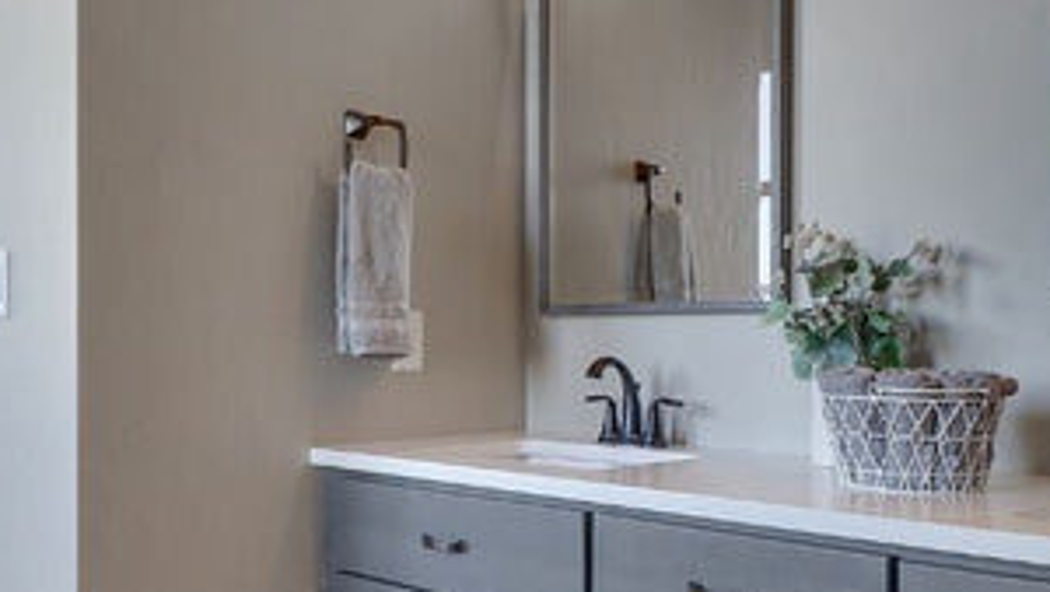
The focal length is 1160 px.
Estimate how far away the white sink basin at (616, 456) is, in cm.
218.9
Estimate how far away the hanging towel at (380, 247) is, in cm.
210.5
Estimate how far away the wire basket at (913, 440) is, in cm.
158.3
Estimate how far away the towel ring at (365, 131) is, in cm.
219.3
